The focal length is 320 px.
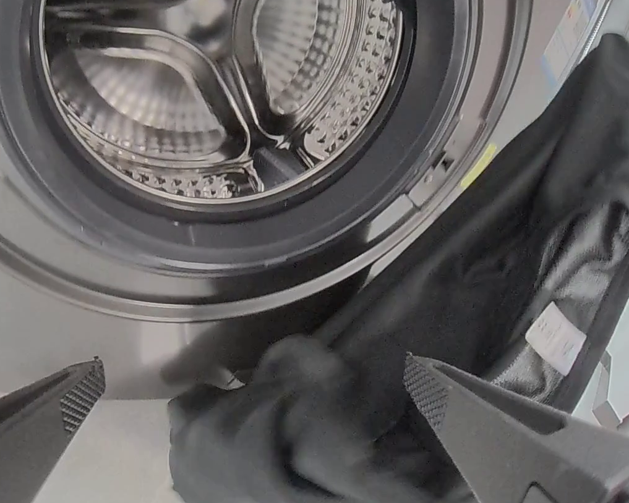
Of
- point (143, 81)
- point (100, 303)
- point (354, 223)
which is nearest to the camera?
point (100, 303)

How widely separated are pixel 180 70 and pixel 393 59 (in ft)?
0.974

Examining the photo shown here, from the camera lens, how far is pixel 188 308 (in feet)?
0.953

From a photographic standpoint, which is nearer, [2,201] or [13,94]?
[13,94]

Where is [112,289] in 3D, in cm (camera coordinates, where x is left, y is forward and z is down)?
(16.8, 23.8, 3.7)

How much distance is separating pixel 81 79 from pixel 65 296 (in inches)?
12.02

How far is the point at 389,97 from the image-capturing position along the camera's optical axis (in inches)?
11.09

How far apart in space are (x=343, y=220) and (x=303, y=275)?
77 mm

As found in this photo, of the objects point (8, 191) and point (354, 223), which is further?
point (354, 223)

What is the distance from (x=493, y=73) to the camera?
249 millimetres

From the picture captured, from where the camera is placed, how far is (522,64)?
0.250 m

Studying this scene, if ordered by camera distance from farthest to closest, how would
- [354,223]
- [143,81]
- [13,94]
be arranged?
[143,81], [354,223], [13,94]

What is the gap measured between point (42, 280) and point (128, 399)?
286 mm

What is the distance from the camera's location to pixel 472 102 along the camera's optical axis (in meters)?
0.266

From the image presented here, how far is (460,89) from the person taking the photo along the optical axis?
0.247 meters

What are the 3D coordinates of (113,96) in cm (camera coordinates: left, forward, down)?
(27.2, 35.1, -21.1)

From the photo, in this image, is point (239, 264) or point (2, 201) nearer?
point (2, 201)

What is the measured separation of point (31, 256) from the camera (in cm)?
18.0

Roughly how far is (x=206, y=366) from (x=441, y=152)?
0.366 m

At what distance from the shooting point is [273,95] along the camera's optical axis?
1.606 ft

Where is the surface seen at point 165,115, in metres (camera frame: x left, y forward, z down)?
(0.218, 0.414, -0.202)

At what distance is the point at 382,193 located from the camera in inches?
11.63

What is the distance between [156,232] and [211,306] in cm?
10.4
